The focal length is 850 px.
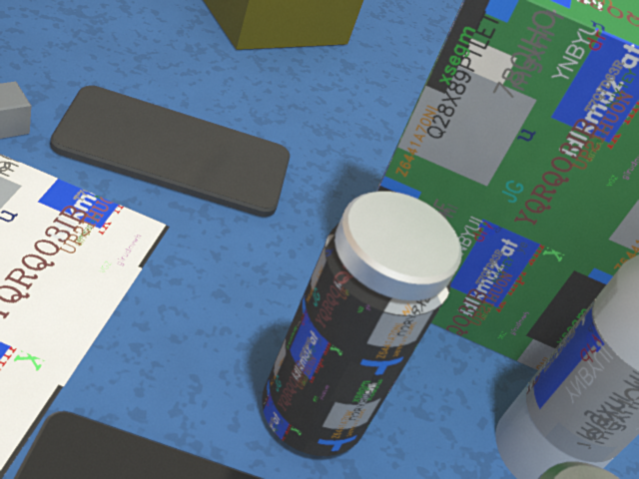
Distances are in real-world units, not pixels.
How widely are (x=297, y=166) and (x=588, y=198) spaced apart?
9.09 inches

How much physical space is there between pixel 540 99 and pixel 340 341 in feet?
0.526

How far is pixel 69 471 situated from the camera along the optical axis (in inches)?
15.76

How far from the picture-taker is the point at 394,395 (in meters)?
0.498

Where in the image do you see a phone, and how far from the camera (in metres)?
(173,150), 0.578 metres

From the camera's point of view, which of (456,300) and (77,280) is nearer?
(77,280)

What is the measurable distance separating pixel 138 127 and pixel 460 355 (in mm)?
266

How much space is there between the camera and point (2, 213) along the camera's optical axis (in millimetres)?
508

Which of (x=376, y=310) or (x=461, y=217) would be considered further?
(x=461, y=217)

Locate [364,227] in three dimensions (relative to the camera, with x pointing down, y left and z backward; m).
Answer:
(-0.005, -0.020, -0.368)

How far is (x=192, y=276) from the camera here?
51.6cm

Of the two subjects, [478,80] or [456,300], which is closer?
[478,80]

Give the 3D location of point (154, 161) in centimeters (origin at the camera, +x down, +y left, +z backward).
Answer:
(-5.2, 11.0, -56.5)

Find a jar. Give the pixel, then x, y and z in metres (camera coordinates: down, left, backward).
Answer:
(359, 320), at (0.036, -0.018, -0.372)

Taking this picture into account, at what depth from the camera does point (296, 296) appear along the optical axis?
52.9 centimetres

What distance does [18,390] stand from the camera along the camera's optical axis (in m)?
0.430

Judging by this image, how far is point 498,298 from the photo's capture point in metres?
0.516

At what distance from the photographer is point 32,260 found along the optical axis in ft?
1.606
